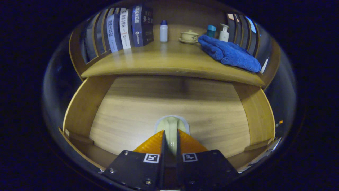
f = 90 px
Seen from the camera, which is farther off, the point at (236,136) or the point at (229,53)?
Answer: The point at (236,136).
Which is farther away in this picture, the saucer located at (188,42) or the blue towel located at (229,53)?
Answer: The saucer.
Can you tell me whether the point at (234,63) or the point at (133,92) is closer to the camera?
Answer: The point at (234,63).
What is the Euclidean distance between the point at (229,53) and the saucer located at (188,42) (cm)?
Answer: Approximately 20.9 cm.
Given 20 cm, is the countertop located at (164,59) nearer the camera than that? (yes/no)
Answer: Yes.
how far away is the blue towel located at (229,53) from the point at (217,135)
Answer in cm.
Answer: Approximately 22.1 cm.
How far away from the viewer does the point at (191,52) sit (cm)?
Answer: Approximately 19.9 cm.
Depth estimate for the point at (217,135), please. Answer in cm.
Answer: Approximately 17.6 cm.
